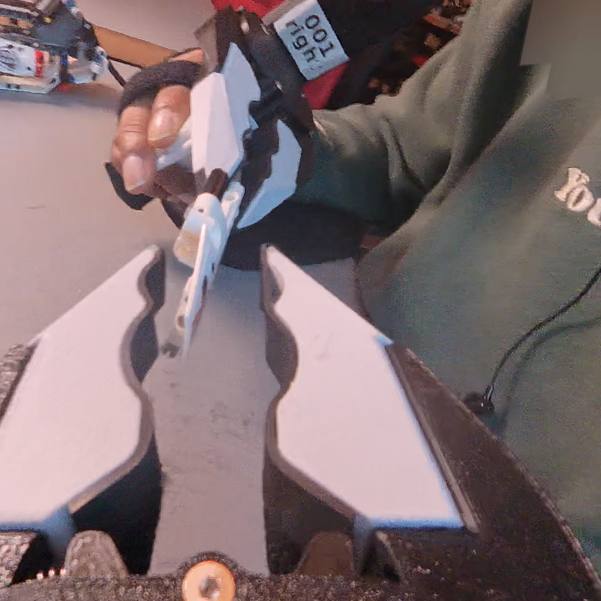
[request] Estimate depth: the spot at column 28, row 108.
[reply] 38.8 cm
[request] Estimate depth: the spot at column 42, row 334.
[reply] 8.9 cm
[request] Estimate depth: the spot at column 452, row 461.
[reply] 7.7 cm
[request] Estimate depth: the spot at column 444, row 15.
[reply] 374.2 cm
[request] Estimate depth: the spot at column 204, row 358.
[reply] 26.4 cm
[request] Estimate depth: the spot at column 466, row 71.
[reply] 37.2 cm
